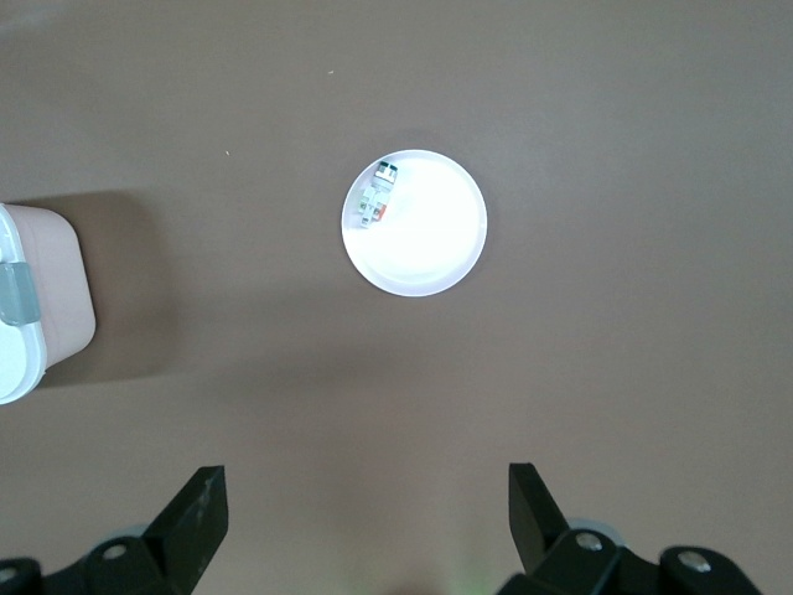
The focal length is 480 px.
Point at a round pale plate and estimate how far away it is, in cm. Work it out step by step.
Location: (425, 244)
Opposite edges: (414, 150), (414, 295)
Apparent size = 295 - 150 = 145 px
Actual size ~ 18.3 cm
Depth = focal length * actual size / apparent size = 480 * 18.3 / 145 = 60.6 cm
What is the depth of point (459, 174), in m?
0.60
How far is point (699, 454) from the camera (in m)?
0.66
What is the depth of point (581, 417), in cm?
65.9
